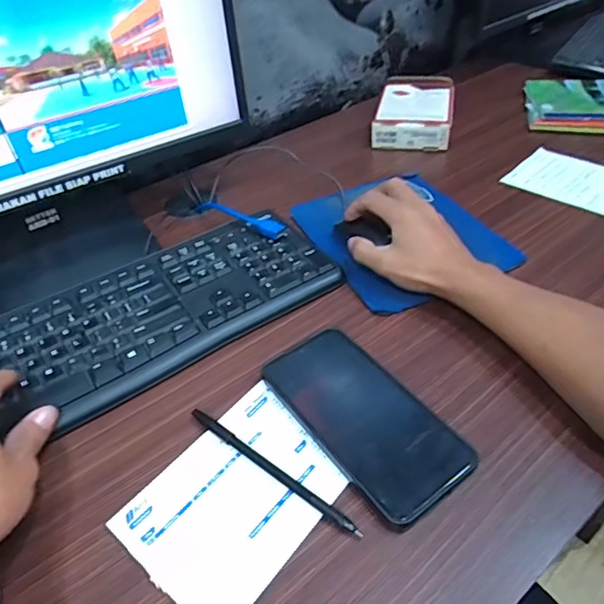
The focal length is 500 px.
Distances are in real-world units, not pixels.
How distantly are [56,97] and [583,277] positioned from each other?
1.946ft

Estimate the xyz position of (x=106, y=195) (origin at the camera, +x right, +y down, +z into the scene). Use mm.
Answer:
(-244, -132, 621)

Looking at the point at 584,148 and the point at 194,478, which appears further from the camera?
the point at 584,148

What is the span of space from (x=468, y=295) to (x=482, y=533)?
179 mm

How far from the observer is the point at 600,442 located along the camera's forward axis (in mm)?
344

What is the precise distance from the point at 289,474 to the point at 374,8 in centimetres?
75.2

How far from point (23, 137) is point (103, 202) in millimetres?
144

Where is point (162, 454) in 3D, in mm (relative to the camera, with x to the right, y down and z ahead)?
(-101, 110, 361)

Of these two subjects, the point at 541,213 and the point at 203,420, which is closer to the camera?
the point at 203,420

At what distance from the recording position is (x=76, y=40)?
0.454 meters

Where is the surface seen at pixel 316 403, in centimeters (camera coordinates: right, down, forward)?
(1.1, 7.7, 37.6)

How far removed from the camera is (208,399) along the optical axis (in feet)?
1.298

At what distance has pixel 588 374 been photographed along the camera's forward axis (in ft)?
1.114

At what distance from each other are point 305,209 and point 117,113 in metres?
0.226

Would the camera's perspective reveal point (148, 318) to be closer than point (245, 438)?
No

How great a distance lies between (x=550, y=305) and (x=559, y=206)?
252 millimetres

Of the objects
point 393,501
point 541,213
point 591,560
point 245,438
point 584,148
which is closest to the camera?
point 393,501

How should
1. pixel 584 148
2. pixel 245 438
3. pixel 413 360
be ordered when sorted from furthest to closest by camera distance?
pixel 584 148 > pixel 413 360 > pixel 245 438

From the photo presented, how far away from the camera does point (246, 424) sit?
376 millimetres

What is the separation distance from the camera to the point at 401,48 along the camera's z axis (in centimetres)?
86.7

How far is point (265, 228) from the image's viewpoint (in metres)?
0.519

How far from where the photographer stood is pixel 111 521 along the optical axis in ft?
1.071

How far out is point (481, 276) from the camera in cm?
41.0
